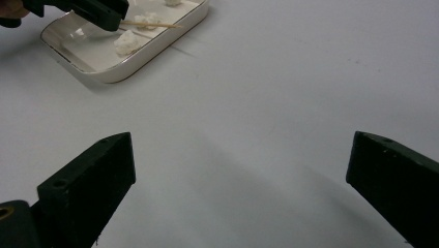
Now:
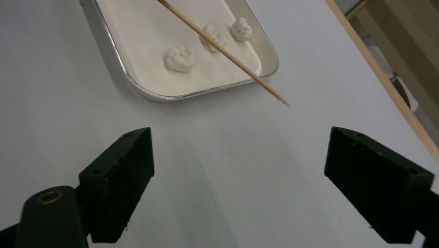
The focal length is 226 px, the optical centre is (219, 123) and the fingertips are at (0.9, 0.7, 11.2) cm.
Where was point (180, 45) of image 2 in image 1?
[121, 35]
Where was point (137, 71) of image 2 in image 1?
[91, 65]
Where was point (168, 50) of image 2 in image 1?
[114, 44]
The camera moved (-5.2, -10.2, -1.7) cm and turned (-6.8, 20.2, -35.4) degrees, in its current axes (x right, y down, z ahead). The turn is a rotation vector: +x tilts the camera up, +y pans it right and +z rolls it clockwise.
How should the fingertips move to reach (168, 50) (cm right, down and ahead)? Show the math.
In image 1: (114, 44)
Lens distortion: small
Without the rotation = (114, 44) rotated by (6.8, -20.2, 35.4) degrees = (91, -98)
Parallax in y = -98 − 50 = -148 px
Pixels from centre = -98 − 123 = -221 px
Depth = (focal length × move down − pixels from centre × move ahead) ÷ parallax = (226 × (-10.2) − (-221) × (-1.7)) ÷ (-148) = (-2305.2 − 375.7) ÷ (-148) = -2680.9 ÷ (-148) = 18.1 cm
Right of the camera = (x − centre x) × depth ÷ focal length = (168 − 219) × 18.1 ÷ 226 = -4.1 cm
Down from the camera = (y − centre y) × depth ÷ focal length = (50 − 123) × 18.1 ÷ 226 = -5.8 cm
From the fingertips = (right, down, depth) − fingertips = (-4.1, -5.8, 18.1) − (0.9, 0.7, 11.2) = (-5.0, -6.5, 6.9) cm
Is that point where the fingertips would close? no
